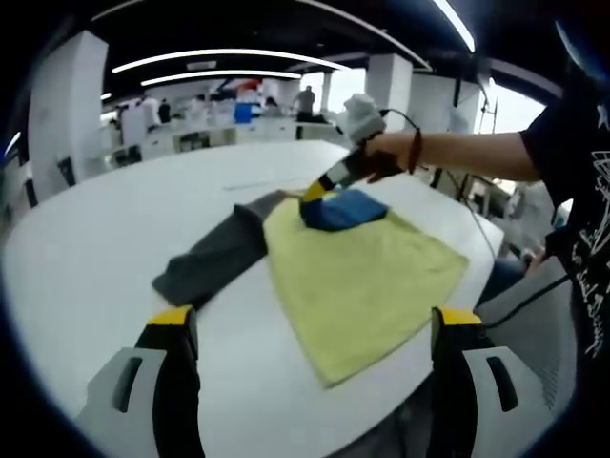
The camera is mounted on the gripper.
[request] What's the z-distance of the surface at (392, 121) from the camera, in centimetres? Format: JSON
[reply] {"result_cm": 389.3}
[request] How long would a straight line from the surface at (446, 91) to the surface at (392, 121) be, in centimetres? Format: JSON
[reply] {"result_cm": 179.1}
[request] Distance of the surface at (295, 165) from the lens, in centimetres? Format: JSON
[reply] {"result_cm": 73.6}
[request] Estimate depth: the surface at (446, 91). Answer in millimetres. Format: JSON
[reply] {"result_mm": 3247}
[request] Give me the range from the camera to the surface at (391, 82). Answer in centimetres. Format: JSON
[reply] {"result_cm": 337.7}
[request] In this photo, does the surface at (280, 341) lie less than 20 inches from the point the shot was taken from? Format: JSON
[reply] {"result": true}
